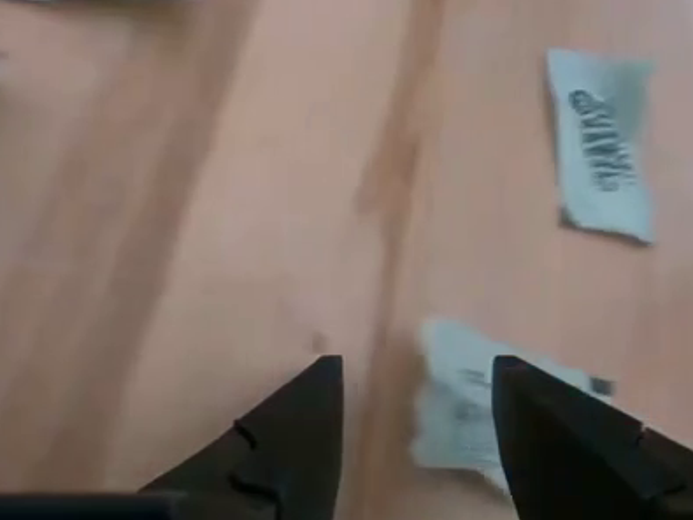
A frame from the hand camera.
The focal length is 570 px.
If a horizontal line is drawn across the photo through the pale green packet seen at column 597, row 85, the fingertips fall below it.
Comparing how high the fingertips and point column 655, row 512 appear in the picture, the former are higher.
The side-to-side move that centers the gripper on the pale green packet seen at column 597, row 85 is 6.5 cm right.
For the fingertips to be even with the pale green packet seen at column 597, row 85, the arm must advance 9.5 cm.
